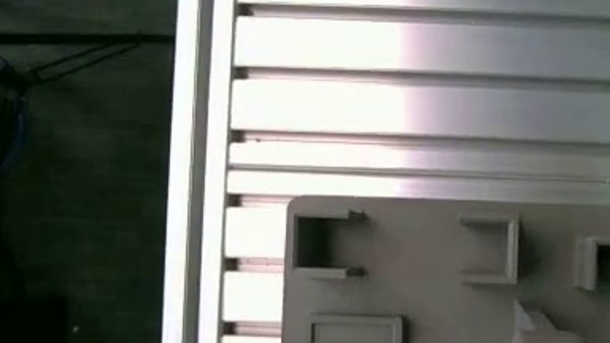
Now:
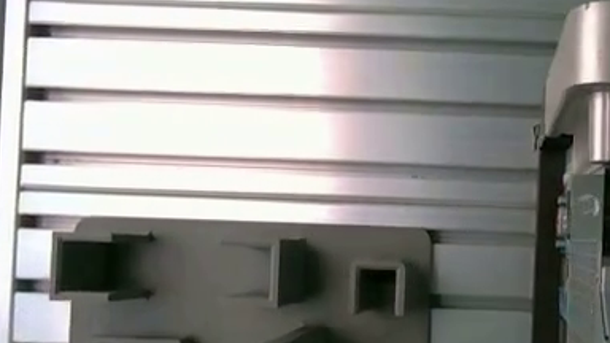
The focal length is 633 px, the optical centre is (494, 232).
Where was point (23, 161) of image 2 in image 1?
[231, 140]
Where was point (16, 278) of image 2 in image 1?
[225, 257]
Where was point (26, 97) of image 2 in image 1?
[234, 76]
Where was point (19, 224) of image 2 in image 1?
[228, 203]
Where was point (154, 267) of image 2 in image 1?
[370, 245]
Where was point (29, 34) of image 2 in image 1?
[237, 13]
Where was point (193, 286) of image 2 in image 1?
[407, 265]
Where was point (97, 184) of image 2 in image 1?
[305, 164]
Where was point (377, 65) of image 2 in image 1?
[585, 46]
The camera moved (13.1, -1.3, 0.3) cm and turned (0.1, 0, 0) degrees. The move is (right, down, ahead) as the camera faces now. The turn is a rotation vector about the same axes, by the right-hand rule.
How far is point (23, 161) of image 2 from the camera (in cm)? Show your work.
Match in image 1: (231, 140)
Lens distortion: too large to triangulate
Depth ≈ 39.1 cm
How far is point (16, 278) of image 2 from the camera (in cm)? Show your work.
Match in image 1: (225, 257)
Lens distortion: too large to triangulate
Depth ≈ 39.0 cm
